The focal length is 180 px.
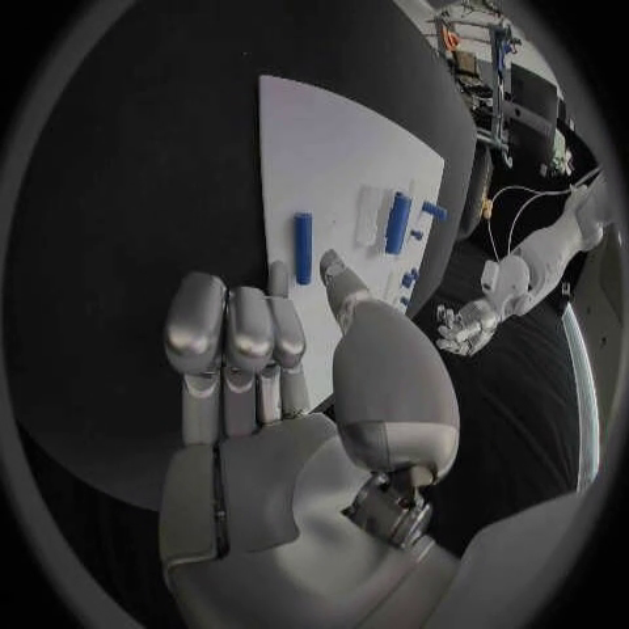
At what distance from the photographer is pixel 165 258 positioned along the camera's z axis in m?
0.092

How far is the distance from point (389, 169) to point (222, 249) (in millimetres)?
193

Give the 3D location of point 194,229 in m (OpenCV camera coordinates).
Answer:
(-0.076, -0.044, 0.097)

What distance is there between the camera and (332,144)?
120 mm

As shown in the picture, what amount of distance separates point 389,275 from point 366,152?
0.174 metres

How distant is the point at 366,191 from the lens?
6.38 inches

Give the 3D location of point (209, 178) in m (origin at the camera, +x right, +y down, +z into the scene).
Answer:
(-0.063, -0.068, 0.088)

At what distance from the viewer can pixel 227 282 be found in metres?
0.128

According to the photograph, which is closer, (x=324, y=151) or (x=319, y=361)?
(x=324, y=151)

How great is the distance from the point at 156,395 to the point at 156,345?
0.050m

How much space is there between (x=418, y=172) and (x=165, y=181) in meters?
0.299

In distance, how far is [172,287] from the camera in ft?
0.337

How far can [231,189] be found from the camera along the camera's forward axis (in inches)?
3.91

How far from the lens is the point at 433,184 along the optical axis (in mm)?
243

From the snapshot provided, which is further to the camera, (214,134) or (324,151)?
(324,151)

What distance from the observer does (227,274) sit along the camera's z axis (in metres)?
0.125

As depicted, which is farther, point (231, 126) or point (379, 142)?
point (379, 142)
